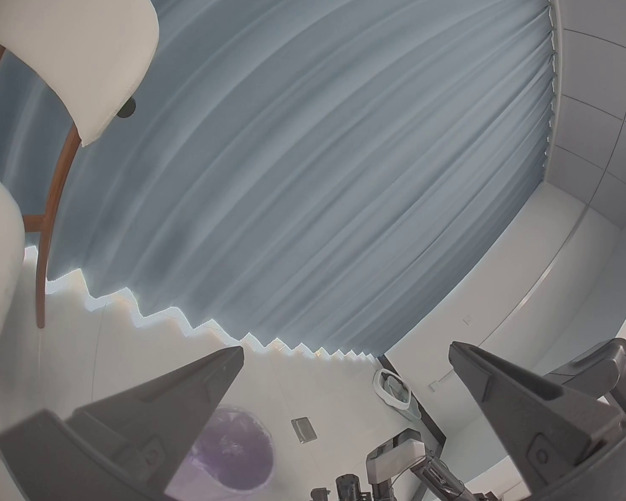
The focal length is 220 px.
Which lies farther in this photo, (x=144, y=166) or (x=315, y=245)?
(x=315, y=245)

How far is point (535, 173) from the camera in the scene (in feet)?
4.496

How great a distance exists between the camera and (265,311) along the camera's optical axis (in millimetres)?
959

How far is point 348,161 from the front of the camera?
67.5 centimetres

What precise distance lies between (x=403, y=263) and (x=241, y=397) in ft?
3.485

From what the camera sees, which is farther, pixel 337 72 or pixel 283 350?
pixel 283 350

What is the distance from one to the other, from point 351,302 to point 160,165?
3.581 ft

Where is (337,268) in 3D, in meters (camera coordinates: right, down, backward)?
(0.114, 0.081, -1.008)

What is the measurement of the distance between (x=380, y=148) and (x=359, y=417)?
1.504 meters

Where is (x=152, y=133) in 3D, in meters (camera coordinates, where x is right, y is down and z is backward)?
(-0.386, -0.266, -0.420)

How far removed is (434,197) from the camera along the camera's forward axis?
3.157 ft

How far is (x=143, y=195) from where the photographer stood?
0.488 m

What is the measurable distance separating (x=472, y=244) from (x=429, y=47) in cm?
147.3

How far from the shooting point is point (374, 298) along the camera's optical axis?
128.9cm

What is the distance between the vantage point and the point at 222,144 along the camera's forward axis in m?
0.539

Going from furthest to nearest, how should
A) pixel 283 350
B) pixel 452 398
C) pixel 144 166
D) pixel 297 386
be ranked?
1. pixel 452 398
2. pixel 283 350
3. pixel 297 386
4. pixel 144 166

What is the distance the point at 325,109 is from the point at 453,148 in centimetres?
67.9

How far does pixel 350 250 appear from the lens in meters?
0.966

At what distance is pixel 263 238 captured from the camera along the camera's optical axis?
0.738 metres

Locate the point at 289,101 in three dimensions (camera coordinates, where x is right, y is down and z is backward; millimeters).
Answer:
(-73, -405, -529)

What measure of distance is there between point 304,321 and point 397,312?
0.782 m

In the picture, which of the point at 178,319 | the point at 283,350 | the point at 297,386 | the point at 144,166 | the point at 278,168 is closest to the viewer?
the point at 144,166

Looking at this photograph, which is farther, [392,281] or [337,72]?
[392,281]
